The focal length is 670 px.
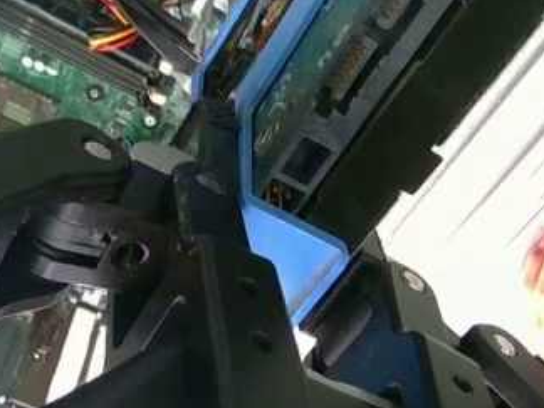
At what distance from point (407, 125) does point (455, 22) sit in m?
0.019

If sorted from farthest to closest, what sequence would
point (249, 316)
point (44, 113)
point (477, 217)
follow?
point (477, 217), point (44, 113), point (249, 316)

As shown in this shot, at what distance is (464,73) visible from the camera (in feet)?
0.373

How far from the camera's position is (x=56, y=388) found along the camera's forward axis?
1.432 ft

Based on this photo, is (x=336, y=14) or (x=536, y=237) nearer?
(x=336, y=14)

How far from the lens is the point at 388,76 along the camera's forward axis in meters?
0.117

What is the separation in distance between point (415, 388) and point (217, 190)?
46mm

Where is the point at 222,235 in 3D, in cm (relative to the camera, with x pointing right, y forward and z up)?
(-0.8, 10.3, -0.5)

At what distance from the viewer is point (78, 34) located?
0.384 metres

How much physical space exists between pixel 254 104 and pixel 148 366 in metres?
0.083

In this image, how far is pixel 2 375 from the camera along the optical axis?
0.417 metres

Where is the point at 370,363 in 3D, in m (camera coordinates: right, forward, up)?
(0.016, 0.111, -0.026)

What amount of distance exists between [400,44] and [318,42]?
0.79 inches

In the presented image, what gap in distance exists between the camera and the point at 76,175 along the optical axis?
98 millimetres

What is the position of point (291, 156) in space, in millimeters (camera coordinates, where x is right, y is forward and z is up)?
(4, 127, 9)

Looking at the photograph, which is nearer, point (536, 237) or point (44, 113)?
point (44, 113)

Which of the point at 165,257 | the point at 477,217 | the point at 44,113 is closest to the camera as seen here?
the point at 165,257

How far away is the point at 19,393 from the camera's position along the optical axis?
413mm

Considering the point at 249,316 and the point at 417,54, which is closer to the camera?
the point at 249,316

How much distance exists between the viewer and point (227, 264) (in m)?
0.091

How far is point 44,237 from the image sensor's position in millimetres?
99

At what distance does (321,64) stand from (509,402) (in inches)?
2.62

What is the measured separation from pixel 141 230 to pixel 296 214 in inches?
1.38
